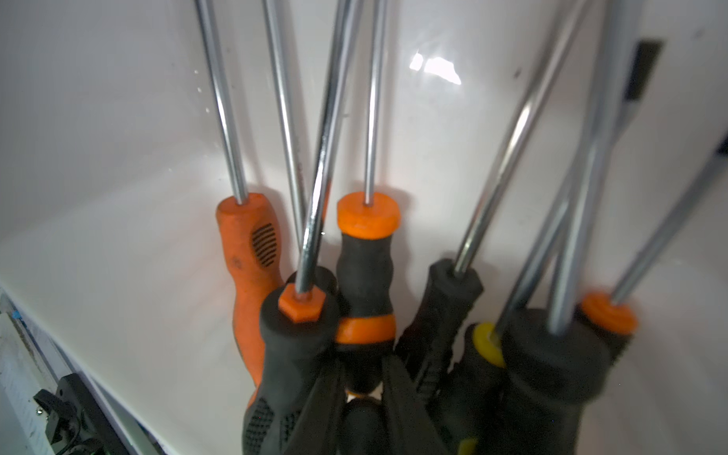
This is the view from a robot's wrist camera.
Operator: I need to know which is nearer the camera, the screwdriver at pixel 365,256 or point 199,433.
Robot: the screwdriver at pixel 365,256
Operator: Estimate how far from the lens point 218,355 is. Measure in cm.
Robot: 12.2 centimeters
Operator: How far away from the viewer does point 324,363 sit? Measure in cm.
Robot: 8.5 centimeters
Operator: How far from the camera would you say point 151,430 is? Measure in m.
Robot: 0.107 meters
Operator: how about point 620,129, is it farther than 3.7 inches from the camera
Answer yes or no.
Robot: no
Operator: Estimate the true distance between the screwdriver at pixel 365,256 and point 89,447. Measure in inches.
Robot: 13.5 inches
